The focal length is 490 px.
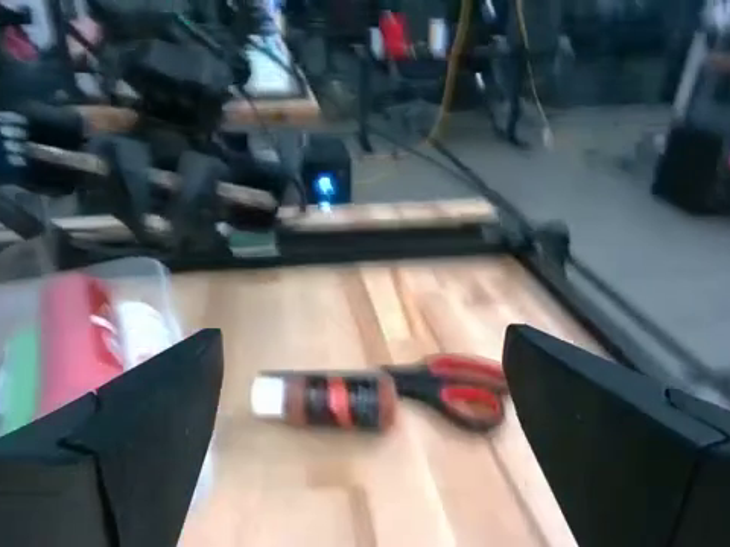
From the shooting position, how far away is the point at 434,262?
60.1cm

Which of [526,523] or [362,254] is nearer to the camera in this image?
[526,523]

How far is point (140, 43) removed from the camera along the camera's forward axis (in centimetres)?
31.9

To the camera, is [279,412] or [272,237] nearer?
[279,412]

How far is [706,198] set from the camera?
3.03 meters

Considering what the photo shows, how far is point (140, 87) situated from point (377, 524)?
0.32 meters

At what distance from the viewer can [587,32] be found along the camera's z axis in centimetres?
383.0

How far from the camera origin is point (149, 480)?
7.0 centimetres

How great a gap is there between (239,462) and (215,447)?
23 mm

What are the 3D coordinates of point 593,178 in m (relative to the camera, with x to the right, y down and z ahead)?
(1.634, -0.682, 3.640)

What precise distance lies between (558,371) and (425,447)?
0.28m

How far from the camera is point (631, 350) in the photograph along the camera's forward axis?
0.44 m

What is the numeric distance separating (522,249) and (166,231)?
0.44 m

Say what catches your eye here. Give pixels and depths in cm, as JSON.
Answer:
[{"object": "loose paint tube", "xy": [329, 398], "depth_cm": 34.0}]

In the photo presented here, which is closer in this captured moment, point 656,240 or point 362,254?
point 362,254

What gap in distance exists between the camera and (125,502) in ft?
0.21

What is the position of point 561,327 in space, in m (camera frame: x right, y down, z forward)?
(0.189, 0.052, 0.487)

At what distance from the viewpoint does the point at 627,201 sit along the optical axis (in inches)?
129.94
